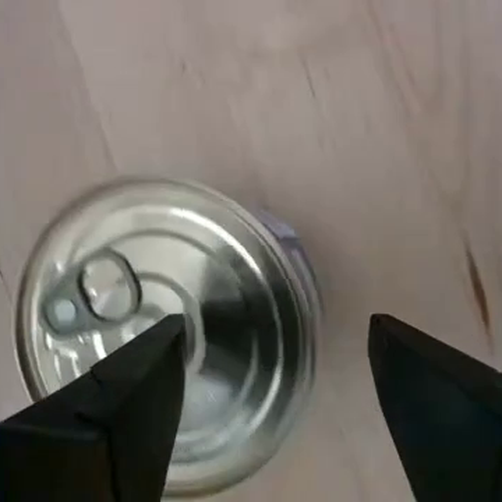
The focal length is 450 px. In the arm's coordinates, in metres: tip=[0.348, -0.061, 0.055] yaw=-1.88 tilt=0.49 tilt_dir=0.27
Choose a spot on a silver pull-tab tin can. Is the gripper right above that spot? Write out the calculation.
Silver pull-tab tin can: pixel (230, 300)
Spot straight below the gripper: (278, 333)
Error right in the picture ≈ -0.012 m
Error up in the picture ≈ 0.009 m
Picture right, in the arm's axes = (cos(yaw), sin(yaw)) = (cos(-1.88), sin(-1.88)) = (-0.304, -0.953)
Picture up, in the arm's axes = (-sin(yaw), cos(yaw)) = (0.953, -0.304)
Move = error right * picture right + error up * picture up = -0.012 * (-0.304, -0.953) + 0.009 * (0.953, -0.304) = (0.012, 0.009) m
New position = tip + move = (0.348, -0.061) + (0.012, 0.009) = (0.360, -0.052) m
Distance to move = sqrt(0.012^2 + 0.009^2) = 0.015 m
Lined up (within 0.02 m)? 0.015 < 0.02, so yes
